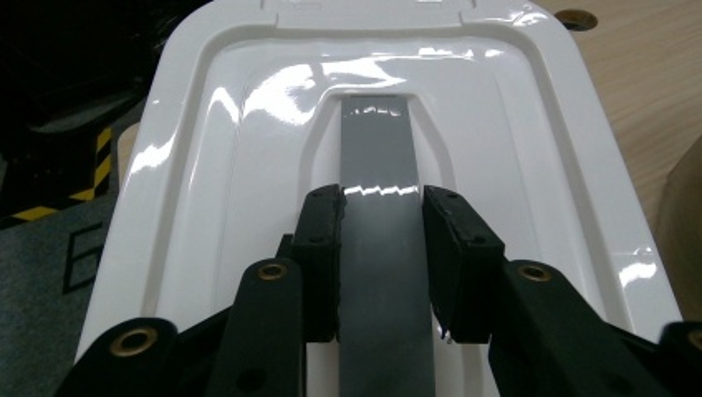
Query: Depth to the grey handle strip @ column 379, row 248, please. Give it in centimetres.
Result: 9.4 centimetres.
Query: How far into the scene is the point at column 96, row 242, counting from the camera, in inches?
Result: 40.8 inches.
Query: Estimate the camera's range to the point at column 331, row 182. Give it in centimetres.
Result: 11.1 centimetres.
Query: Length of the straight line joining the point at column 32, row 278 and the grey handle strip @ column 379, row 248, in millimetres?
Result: 1273 millimetres.
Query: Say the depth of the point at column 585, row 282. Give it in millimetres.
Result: 95 millimetres.
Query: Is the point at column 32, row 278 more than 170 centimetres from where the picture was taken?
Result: No.
